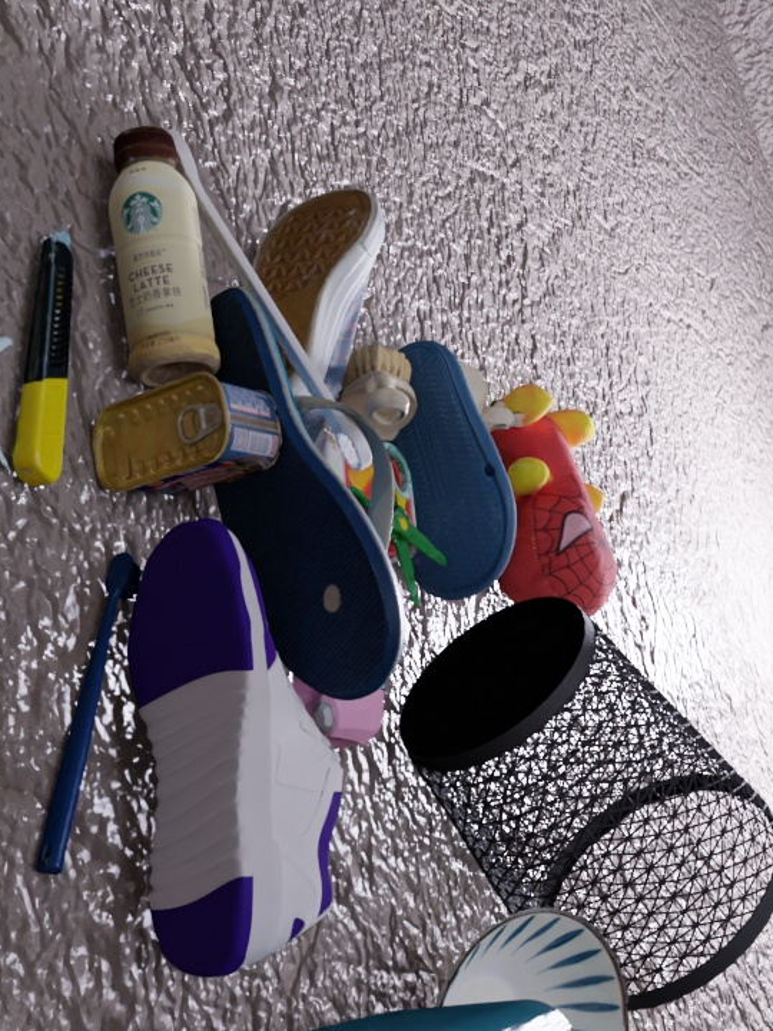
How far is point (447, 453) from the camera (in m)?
1.01
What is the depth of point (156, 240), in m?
0.80
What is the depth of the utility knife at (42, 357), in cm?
75.3
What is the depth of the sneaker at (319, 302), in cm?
96.1
